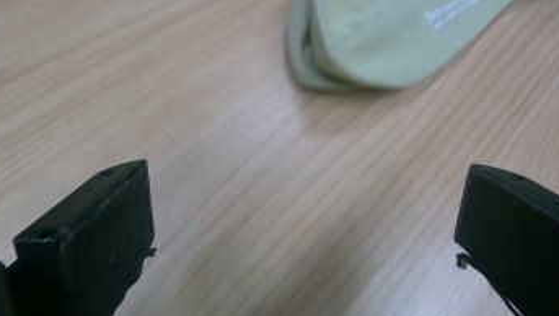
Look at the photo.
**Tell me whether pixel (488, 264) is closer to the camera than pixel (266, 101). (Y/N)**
Y

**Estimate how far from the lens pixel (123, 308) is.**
11.4 cm

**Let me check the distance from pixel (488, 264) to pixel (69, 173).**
14.0 cm

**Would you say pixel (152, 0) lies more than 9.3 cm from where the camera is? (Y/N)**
Y

